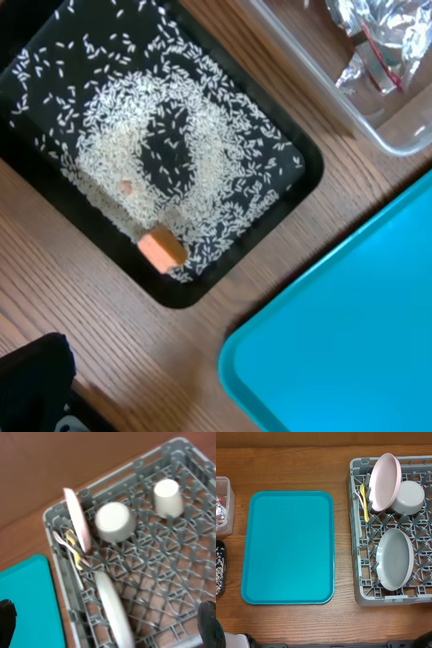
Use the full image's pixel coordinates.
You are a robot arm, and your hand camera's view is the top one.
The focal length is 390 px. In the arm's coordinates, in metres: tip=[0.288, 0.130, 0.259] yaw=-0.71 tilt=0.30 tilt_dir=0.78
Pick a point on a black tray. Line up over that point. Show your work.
Black tray: at (179, 294)
Going straight down, the gripper lands at: (250, 209)
Offset right in the picture ≈ -0.066 m
Offset up in the picture ≈ -0.080 m
Picture right, in the arm's axes = (cos(yaw), sin(yaw)) = (cos(-0.71), sin(-0.71)) = (0.758, -0.652)
Picture up, in the arm's axes = (-sin(yaw), cos(yaw)) = (0.652, 0.758)
Move = offset right × picture right + offset up × picture up = -0.066 × (0.758, -0.652) + (-0.080) × (0.652, 0.758) = (-0.102, -0.018) m
Target = tip + move = (0.288, 0.130) + (-0.102, -0.018) = (0.186, 0.112) m
Distance to move = √((-0.102)² + (-0.018)²) = 0.104 m
Lined up to begin with (within 0.02 m)? 0.104 ≥ 0.02, so no
